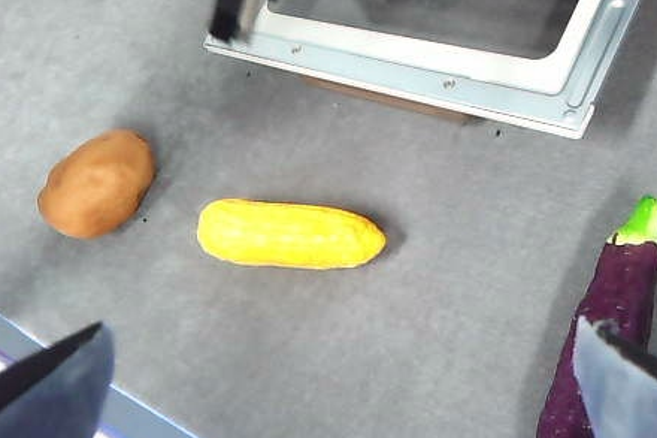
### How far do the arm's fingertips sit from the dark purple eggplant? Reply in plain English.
That's about 9.1 inches.

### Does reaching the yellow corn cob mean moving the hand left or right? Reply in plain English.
I'd say left.

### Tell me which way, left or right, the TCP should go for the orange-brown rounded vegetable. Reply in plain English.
Confirmed: left.

